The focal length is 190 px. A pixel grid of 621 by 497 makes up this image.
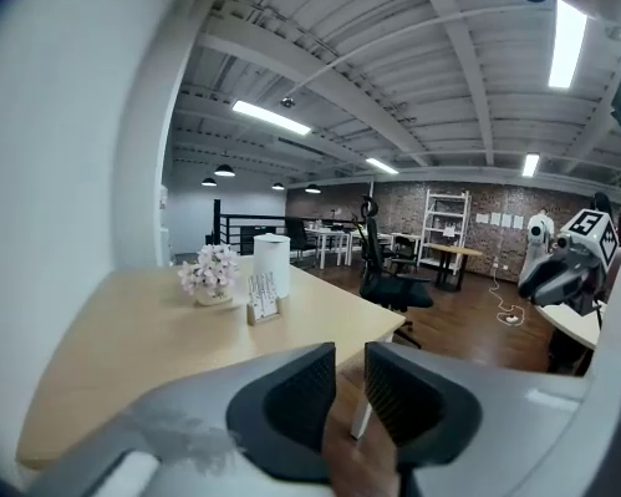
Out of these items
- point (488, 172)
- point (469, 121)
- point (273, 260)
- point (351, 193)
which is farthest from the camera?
point (351, 193)

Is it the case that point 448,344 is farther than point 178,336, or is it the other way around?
point 448,344

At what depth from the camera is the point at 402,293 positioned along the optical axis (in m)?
1.165

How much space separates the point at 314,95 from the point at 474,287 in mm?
4320

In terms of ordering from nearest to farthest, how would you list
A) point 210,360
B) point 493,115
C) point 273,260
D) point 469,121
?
point 210,360 → point 273,260 → point 493,115 → point 469,121

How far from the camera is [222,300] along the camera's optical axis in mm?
606

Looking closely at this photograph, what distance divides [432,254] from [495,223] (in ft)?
5.473

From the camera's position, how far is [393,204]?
15.510 ft

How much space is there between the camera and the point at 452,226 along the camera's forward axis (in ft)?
11.699

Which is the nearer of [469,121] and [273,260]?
[273,260]

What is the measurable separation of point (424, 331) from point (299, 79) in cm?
297.5

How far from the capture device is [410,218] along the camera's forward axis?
440.5 cm

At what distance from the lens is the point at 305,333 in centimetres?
48.4

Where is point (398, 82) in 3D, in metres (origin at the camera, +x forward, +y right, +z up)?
(1.725, 1.027, 2.105)

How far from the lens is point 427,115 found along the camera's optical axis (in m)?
2.200

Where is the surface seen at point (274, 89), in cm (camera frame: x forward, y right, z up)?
(231.7, -61.8, 234.8)

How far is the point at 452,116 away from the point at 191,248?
6787mm

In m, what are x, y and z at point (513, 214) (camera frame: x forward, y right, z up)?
(2.576, 4.232, 0.718)

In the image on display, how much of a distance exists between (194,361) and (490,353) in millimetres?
2140

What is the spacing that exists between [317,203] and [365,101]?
162.97 inches

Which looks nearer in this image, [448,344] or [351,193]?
[448,344]

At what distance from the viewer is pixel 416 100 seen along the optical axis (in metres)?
1.951

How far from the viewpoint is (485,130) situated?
164.4 centimetres
